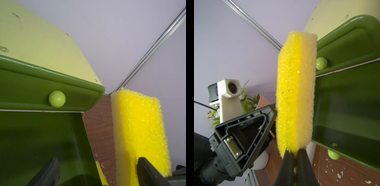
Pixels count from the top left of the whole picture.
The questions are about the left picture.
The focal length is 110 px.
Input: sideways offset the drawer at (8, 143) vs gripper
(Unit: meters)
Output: Left by 0.188 m.
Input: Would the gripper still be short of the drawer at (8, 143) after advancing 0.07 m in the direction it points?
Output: Yes.
